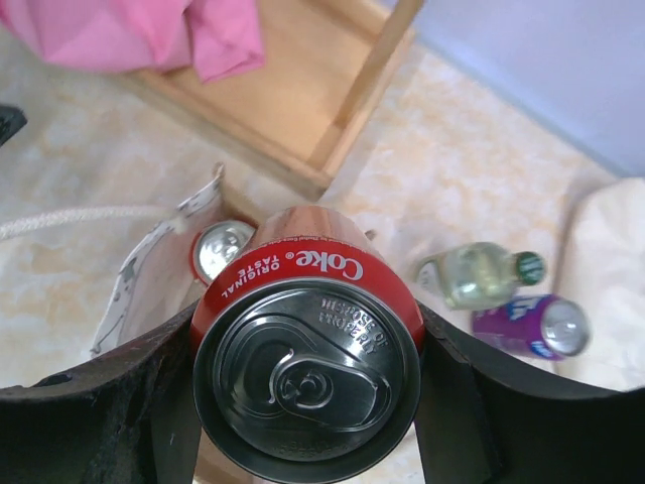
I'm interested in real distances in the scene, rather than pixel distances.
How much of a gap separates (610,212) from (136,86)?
576 mm

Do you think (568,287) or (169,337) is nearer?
(169,337)

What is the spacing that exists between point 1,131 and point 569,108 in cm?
64.0

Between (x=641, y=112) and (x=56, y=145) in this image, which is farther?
(x=641, y=112)

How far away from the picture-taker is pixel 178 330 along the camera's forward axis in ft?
0.337

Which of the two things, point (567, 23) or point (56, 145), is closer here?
point (56, 145)

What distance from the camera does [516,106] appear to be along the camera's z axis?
550mm

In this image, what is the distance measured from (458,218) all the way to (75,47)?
43.4 cm

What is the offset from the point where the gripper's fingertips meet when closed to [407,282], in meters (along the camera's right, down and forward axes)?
(0.104, 0.024, 0.315)

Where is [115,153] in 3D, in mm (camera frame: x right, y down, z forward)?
(-217, -96, 411)

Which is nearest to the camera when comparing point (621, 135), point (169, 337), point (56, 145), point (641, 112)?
point (169, 337)

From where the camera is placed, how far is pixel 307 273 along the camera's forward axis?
0.089 metres

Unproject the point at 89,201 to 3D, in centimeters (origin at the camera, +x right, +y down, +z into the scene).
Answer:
(-23.7, -4.5, 39.8)

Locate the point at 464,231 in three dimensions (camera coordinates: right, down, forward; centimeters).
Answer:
(17.7, -1.7, 49.3)

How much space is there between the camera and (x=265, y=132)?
44.7cm

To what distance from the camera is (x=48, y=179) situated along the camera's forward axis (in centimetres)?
39.2

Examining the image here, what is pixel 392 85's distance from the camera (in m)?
0.504

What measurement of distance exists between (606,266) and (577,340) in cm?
16.9

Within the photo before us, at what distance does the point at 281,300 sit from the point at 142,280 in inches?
9.52

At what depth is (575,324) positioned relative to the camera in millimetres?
373

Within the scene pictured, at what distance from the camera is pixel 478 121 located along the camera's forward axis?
0.525 m

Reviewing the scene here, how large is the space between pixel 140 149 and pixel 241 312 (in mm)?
390

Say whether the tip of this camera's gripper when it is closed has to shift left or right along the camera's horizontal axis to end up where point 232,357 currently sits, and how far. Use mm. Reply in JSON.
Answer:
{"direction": "left", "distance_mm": 17}

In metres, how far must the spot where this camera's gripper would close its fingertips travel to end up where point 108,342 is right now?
0.185

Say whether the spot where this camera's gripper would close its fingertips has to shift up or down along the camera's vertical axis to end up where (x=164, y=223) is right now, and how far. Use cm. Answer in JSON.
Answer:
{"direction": "up", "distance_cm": 3.5}

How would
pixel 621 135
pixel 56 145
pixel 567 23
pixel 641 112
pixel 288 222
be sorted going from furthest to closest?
pixel 621 135
pixel 641 112
pixel 567 23
pixel 56 145
pixel 288 222

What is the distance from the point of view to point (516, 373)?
2.95 inches
